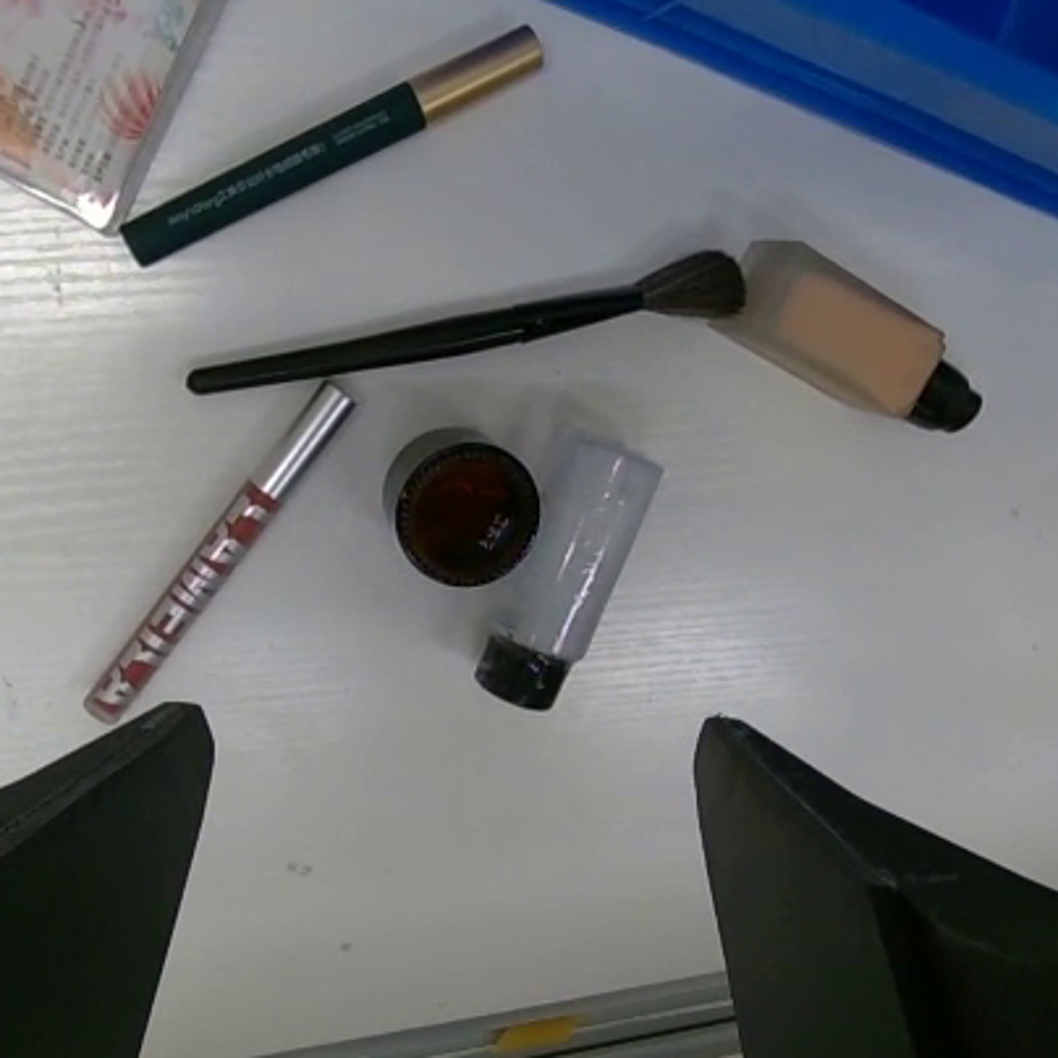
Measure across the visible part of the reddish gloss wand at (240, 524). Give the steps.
True span ~ 13.1 cm
Opposite edges: (97, 715), (341, 391)
Apparent span = sqrt((341 - 97)**2 + (715 - 391)**2) = 406 px
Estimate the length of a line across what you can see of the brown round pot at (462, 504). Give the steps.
True span ~ 4.5 cm
Opposite edges: (427, 575), (493, 444)
Apparent span = sqrt((493 - 427)**2 + (575 - 444)**2) = 147 px
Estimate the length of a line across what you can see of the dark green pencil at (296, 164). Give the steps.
True span ~ 13.2 cm
Opposite edges: (128, 250), (539, 41)
Apparent span = sqrt((539 - 128)**2 + (250 - 41)**2) = 461 px
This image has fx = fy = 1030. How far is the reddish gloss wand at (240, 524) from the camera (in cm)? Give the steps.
Distance = focal length * true span / apparent span = 1030 * 13.1 / 406 = 33.2 cm
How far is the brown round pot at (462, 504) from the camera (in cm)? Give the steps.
Distance = focal length * true span / apparent span = 1030 * 4.5 / 147 = 31.5 cm
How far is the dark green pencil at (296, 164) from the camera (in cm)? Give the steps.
Distance = focal length * true span / apparent span = 1030 * 13.2 / 461 = 29.5 cm
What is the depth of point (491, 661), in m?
0.35
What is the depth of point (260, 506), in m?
0.32
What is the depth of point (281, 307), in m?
0.31
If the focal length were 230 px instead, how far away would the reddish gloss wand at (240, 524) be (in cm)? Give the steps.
Distance = focal length * true span / apparent span = 230 * 13.1 / 406 = 7.4 cm
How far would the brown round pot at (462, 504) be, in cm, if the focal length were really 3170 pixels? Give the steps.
Distance = focal length * true span / apparent span = 3170 * 4.5 / 147 = 97.0 cm
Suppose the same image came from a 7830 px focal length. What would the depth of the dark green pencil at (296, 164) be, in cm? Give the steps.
Distance = focal length * true span / apparent span = 7830 * 13.2 / 461 = 224.2 cm
